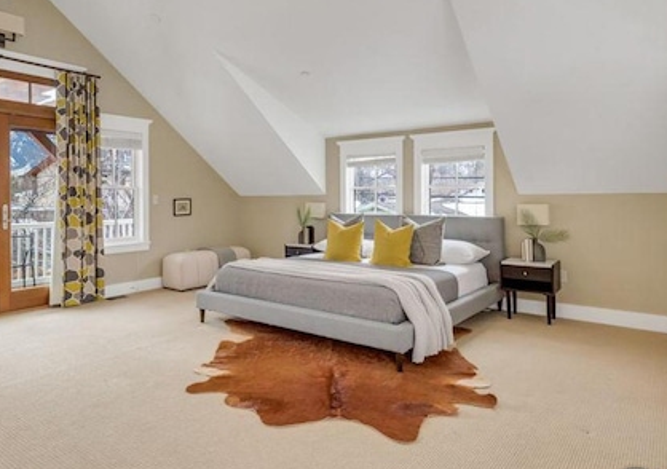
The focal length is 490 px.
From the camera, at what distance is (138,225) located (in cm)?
635

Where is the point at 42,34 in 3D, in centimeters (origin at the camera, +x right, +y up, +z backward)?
(-326, 224, -515)

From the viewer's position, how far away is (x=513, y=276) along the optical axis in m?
5.03

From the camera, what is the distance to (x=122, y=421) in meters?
2.70

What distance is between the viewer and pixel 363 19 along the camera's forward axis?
14.5 feet

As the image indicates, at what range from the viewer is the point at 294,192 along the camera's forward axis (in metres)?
7.11

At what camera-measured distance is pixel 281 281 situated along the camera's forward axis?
168 inches

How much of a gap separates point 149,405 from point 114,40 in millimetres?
4473

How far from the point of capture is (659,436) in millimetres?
2731

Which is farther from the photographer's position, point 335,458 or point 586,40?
point 586,40

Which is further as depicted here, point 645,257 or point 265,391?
point 645,257

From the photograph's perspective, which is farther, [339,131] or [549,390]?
[339,131]

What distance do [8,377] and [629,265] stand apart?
534 cm

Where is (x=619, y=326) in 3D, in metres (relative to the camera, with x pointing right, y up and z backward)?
(2.70, -0.86, -4.97)

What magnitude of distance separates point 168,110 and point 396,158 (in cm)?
309

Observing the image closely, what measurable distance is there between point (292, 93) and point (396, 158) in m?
1.54

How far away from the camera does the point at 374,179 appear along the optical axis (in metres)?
6.56

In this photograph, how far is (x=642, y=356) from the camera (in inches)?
160

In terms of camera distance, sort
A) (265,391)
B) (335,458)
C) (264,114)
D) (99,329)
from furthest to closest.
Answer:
(264,114), (99,329), (265,391), (335,458)

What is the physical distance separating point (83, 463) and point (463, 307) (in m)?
3.16

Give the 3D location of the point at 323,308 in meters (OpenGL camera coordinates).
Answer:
(-0.10, -0.59, -4.00)

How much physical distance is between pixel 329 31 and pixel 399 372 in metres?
3.14

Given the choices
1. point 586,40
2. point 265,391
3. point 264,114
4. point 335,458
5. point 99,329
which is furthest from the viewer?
point 264,114
